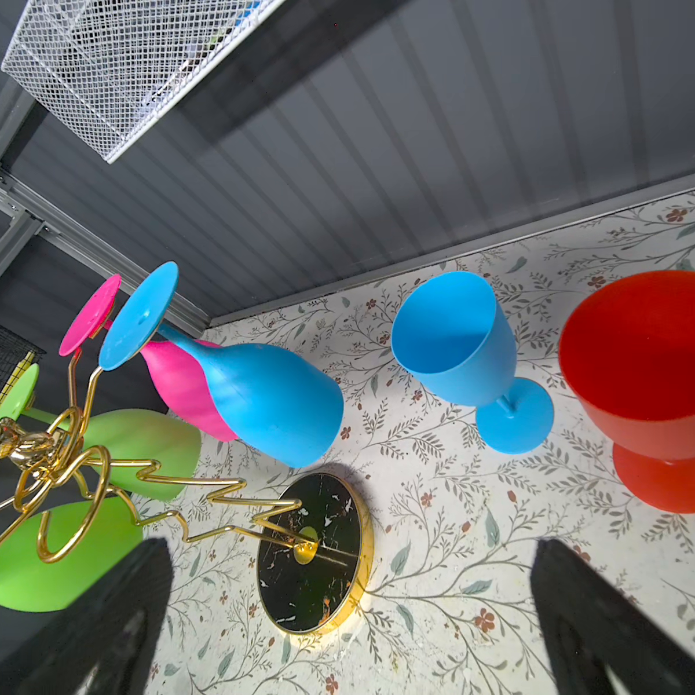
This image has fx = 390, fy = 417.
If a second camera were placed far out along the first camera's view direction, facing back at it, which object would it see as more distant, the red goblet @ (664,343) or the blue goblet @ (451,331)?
The red goblet
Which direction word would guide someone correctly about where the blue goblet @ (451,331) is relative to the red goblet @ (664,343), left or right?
Left
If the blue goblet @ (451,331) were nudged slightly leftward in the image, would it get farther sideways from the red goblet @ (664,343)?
Yes
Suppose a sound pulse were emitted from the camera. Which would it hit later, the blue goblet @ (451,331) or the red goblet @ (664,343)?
The blue goblet
